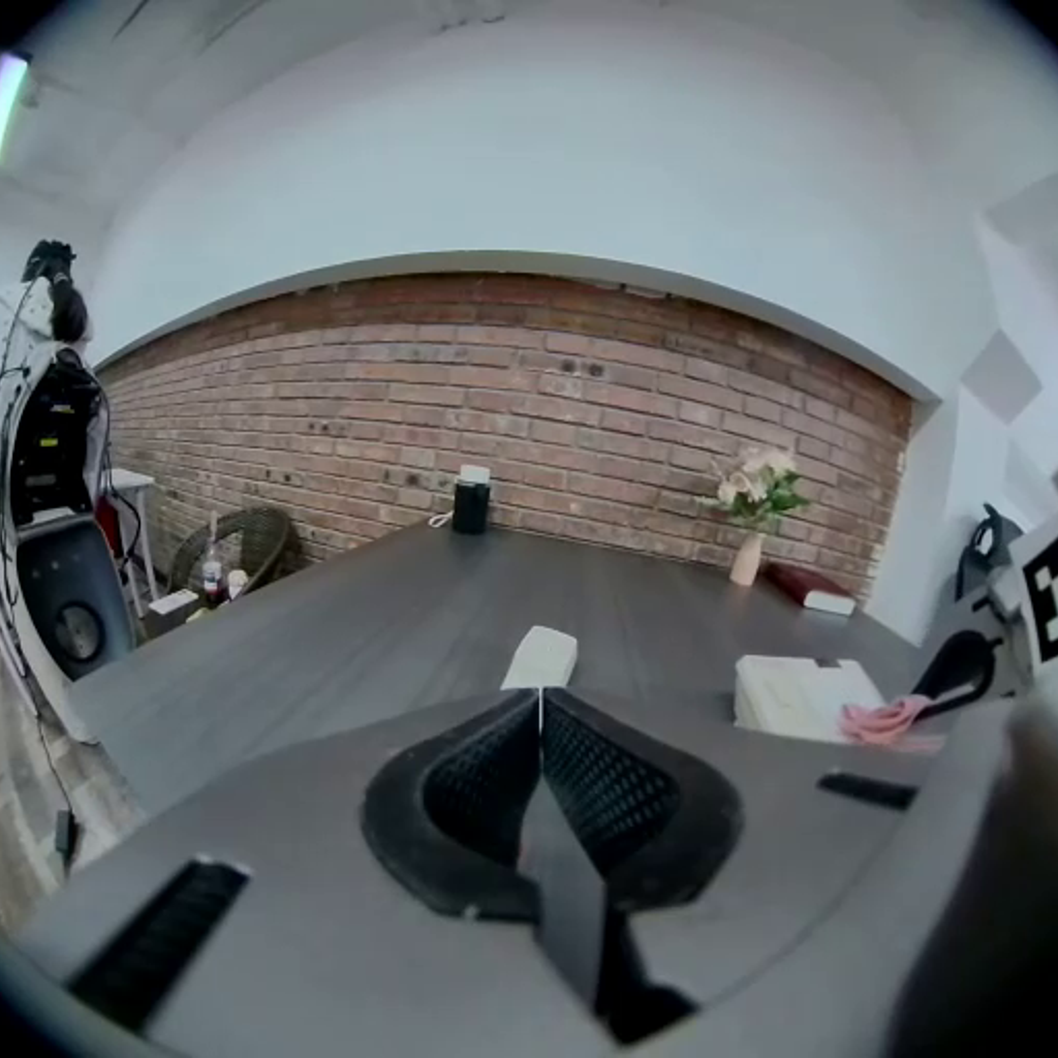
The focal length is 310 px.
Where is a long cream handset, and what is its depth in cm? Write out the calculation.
Position in the image: (542, 658)
Endpoints: (514, 654), (570, 675)
Span in pixels = √((570 - 514)² + (675 - 654)²) = 60 px
Real span ≈ 5.0 cm
Depth = focal length × real span / span in pixels = 310 × 5.0 / 60 = 25.8 cm
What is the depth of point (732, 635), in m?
0.415
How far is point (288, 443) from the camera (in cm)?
87.8
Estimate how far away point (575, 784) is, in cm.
8.1
